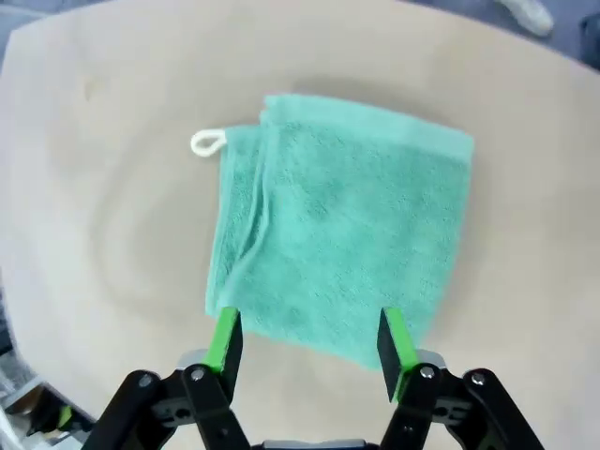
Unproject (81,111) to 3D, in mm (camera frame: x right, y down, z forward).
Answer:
(-233, -128, 290)

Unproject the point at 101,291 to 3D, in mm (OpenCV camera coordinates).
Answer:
(-229, 68, 340)

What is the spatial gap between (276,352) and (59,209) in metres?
0.299

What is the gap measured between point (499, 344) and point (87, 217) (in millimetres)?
419

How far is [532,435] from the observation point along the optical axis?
0.211ft

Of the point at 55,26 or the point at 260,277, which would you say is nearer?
the point at 260,277

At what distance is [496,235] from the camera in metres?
0.222

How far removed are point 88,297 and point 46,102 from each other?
0.799 ft

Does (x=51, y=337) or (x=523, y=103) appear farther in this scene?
(x=51, y=337)

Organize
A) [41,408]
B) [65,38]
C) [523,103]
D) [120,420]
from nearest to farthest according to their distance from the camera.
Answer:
[120,420] → [523,103] → [65,38] → [41,408]

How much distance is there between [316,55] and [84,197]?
10.84 inches

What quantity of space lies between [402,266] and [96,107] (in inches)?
12.55

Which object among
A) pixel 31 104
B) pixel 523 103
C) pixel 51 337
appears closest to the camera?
pixel 523 103

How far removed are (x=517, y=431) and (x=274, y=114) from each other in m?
0.207

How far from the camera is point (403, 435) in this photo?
2.88 inches

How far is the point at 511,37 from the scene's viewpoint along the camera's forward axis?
0.184 meters

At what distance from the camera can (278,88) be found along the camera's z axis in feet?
0.777

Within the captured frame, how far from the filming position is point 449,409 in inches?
3.52

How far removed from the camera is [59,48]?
0.281 m

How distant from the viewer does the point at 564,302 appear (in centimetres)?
21.6

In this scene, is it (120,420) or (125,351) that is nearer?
(120,420)

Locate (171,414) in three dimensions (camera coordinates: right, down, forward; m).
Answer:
(-0.041, 0.057, 0.091)

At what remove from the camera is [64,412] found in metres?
1.404
